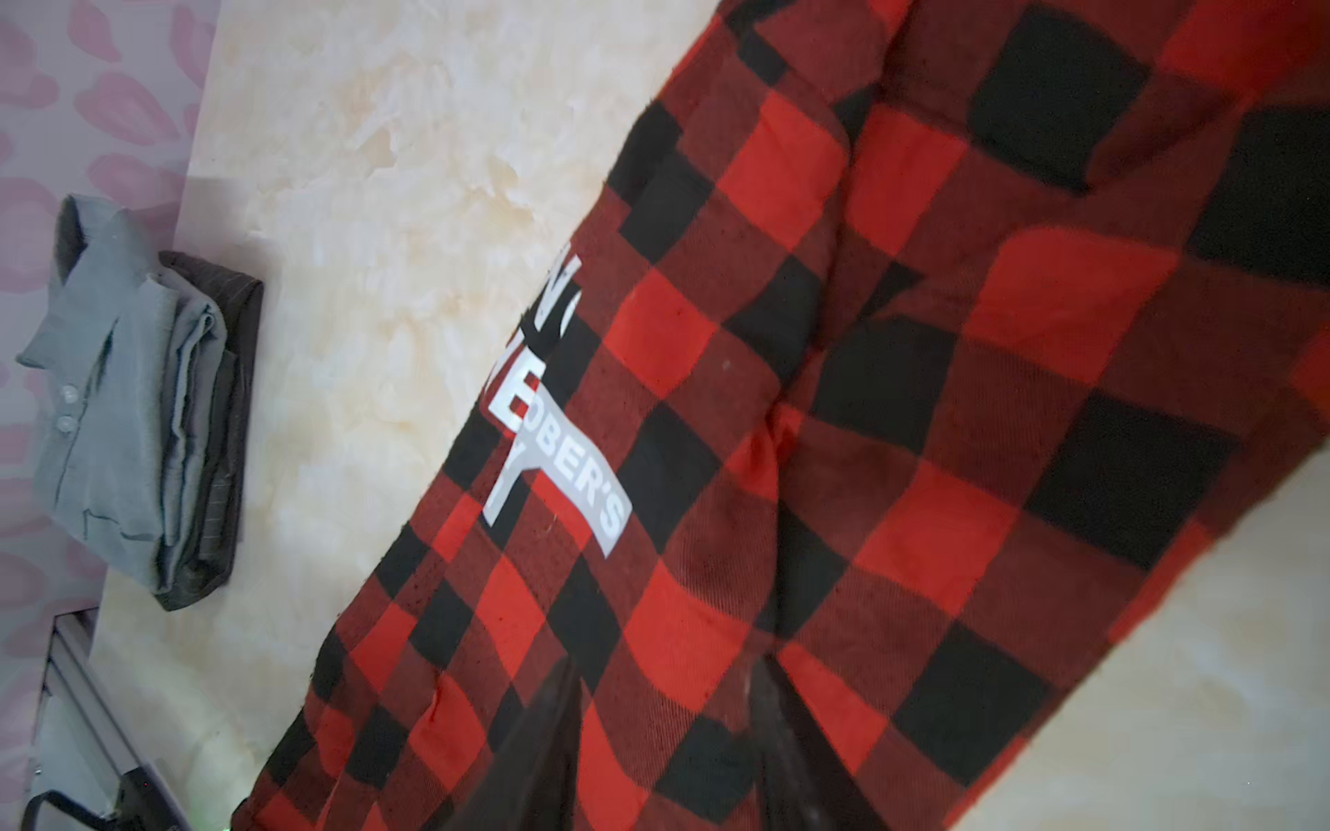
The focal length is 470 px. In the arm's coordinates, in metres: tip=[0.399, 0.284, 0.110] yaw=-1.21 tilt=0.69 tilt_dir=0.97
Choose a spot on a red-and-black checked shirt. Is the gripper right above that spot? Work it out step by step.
Red-and-black checked shirt: at (911, 370)
Going straight down, the gripper lands at: (741, 594)
Offset right in the picture ~ 0.054 m
Offset up in the picture ~ 0.068 m
Picture right, in the arm's axes = (cos(yaw), sin(yaw)) = (cos(-1.21), sin(-1.21)) = (0.353, -0.936)
Picture up, in the arm's axes = (-sin(yaw), cos(yaw)) = (0.936, 0.353)
Move = offset right * picture right + offset up * picture up = 0.054 * (0.353, -0.936) + 0.068 * (0.936, 0.353) = (0.083, -0.027) m
Target = tip + move = (0.399, 0.284) + (0.083, -0.027) = (0.482, 0.257) m
Distance to move = sqrt(0.083**2 + (-0.027)**2) = 0.087 m
Lined up (within 0.02 m)? 0.087 >= 0.02, so no
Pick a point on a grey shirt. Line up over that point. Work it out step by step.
Grey shirt: at (127, 344)
Going straight down, the gripper lands at: (741, 594)
Offset right in the picture ~ -0.402 m
Offset up in the picture ~ 0.114 m
Picture right, in the arm's axes = (cos(yaw), sin(yaw)) = (cos(-1.21), sin(-1.21)) = (0.353, -0.936)
Picture up, in the arm's axes = (-sin(yaw), cos(yaw)) = (0.936, 0.353)
Move = offset right * picture right + offset up * picture up = -0.402 * (0.353, -0.936) + 0.114 * (0.936, 0.353) = (-0.035, 0.417) m
Target = tip + move = (0.399, 0.284) + (-0.035, 0.417) = (0.364, 0.701) m
Distance to move = sqrt((-0.035)**2 + 0.417**2) = 0.418 m
Already lined up (within 0.02 m)? 0.418 >= 0.02, so no
